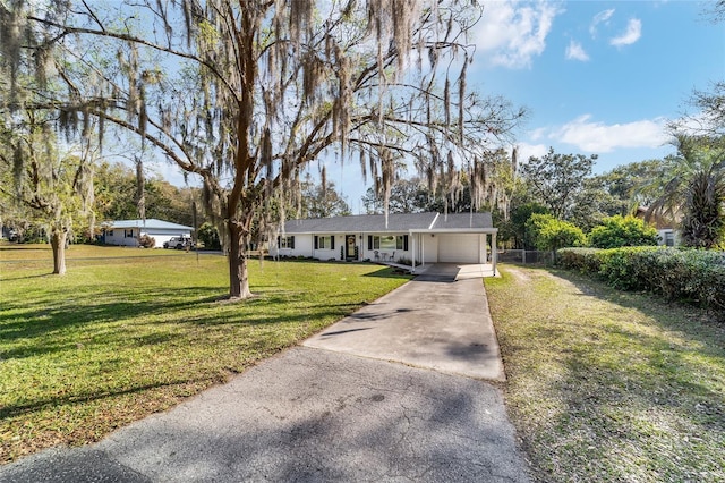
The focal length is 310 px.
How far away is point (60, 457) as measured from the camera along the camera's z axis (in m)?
2.19

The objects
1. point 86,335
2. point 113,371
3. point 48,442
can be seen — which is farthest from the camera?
point 86,335

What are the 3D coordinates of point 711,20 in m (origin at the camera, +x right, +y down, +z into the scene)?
(8.22, -5.18, 7.33)

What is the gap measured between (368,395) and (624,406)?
234cm

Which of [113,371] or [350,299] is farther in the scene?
[350,299]

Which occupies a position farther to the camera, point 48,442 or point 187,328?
point 187,328

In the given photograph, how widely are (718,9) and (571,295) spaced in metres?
7.22

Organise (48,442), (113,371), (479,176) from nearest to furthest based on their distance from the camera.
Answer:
(48,442), (113,371), (479,176)

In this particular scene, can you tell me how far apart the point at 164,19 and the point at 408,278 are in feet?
34.1

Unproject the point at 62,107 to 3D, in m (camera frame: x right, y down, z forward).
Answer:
(-5.08, -2.28, 5.29)

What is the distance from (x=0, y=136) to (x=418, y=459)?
31.3 feet

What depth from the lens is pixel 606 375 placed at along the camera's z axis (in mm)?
3477

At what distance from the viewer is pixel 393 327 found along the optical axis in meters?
5.64

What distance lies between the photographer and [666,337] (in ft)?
15.6

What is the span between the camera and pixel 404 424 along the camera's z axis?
103 inches

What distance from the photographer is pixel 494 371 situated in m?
3.71

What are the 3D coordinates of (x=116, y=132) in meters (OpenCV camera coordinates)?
(-5.47, -2.43, 6.92)

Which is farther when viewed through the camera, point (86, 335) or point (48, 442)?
point (86, 335)

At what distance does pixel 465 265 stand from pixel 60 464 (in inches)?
667

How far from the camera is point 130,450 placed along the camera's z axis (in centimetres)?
227

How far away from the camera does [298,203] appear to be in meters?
7.38

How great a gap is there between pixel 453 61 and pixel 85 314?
887cm

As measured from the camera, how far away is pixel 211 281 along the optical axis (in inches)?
451
